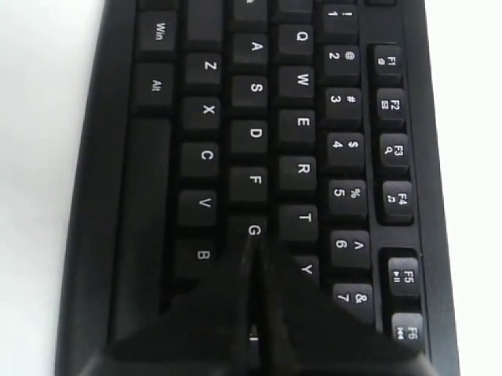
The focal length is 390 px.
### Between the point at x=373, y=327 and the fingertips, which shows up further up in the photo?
The fingertips.

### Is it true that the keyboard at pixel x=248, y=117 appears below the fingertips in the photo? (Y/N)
N.

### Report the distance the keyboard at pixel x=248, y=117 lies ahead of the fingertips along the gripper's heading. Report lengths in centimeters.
Approx. 5.3 centimeters.

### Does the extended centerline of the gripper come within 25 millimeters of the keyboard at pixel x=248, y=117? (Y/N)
N.

